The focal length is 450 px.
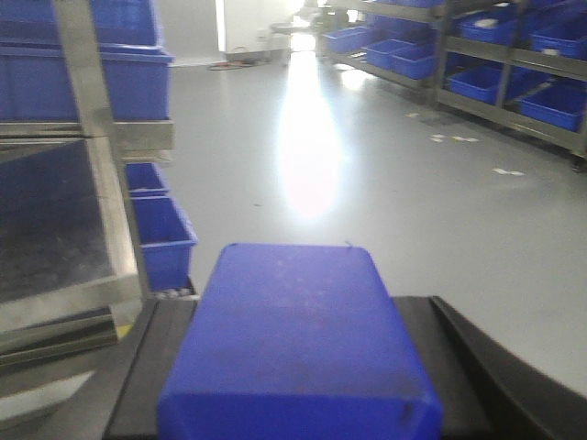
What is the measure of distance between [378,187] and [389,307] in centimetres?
288.1

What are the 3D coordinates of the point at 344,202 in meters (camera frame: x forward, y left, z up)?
(2.797, -0.314, 0.013)

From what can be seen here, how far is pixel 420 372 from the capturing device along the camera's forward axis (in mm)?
72

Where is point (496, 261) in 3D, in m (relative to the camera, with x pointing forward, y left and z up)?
(2.024, -0.900, -0.256)

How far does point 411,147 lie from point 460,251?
1546 millimetres

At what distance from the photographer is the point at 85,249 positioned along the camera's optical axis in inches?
24.59

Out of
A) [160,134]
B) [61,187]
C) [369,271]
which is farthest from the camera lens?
[160,134]

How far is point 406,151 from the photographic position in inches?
134.14

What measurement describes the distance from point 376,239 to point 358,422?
7.935ft

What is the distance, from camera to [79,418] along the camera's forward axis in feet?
0.243

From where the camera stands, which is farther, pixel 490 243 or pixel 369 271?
pixel 490 243

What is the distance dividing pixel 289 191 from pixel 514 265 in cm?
140.1

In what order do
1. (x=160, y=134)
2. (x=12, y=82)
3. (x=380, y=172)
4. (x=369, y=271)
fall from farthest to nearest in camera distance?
1. (x=380, y=172)
2. (x=160, y=134)
3. (x=12, y=82)
4. (x=369, y=271)

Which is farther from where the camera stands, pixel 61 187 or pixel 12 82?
pixel 12 82

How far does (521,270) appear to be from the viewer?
1970 millimetres

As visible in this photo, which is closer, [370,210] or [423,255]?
[423,255]

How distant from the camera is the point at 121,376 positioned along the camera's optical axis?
84 mm

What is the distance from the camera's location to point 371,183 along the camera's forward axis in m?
2.986

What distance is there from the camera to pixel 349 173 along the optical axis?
3139 millimetres

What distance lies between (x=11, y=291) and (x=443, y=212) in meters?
2.272

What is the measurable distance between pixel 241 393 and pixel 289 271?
37mm

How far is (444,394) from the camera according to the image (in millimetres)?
82

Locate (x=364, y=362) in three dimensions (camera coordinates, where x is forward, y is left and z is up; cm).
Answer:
(7.4, -1.2, -2.6)
